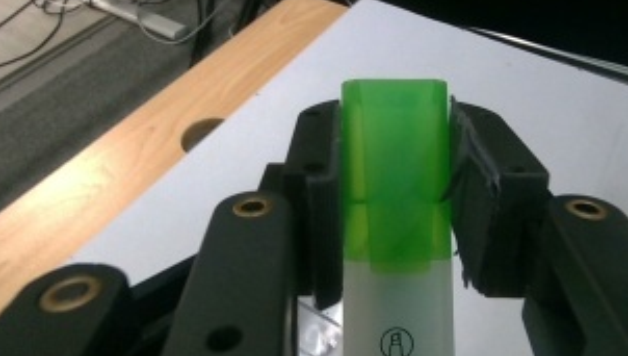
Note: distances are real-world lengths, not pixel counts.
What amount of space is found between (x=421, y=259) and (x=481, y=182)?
2.0 cm

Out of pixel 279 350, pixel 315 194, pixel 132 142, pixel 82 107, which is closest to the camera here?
pixel 279 350

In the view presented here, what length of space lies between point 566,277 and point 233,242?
4.9cm

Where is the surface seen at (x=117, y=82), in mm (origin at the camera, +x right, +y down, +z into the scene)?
(-614, -302, 1503)

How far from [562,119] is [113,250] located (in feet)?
1.240

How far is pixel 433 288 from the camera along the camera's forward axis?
0.090 metres

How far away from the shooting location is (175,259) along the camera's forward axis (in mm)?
325

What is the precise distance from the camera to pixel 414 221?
3.50 inches

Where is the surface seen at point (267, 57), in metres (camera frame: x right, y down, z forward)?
(-0.048, -0.129, 0.493)

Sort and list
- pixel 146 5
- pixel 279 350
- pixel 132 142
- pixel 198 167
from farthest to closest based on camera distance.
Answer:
pixel 146 5, pixel 132 142, pixel 198 167, pixel 279 350

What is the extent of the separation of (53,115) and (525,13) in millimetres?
1355

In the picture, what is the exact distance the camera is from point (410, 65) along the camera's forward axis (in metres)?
0.439

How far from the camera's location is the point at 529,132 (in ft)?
1.221

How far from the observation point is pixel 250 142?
39.0 centimetres

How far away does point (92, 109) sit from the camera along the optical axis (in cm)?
142.6

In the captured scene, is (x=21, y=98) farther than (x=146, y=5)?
No

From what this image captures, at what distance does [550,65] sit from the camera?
426 mm

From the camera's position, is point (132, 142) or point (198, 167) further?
point (132, 142)

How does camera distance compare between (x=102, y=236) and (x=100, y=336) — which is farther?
(x=102, y=236)

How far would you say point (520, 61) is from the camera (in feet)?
1.423

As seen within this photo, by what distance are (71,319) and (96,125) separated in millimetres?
1456

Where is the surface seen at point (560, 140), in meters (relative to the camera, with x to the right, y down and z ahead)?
(0.210, -0.032, 0.364)
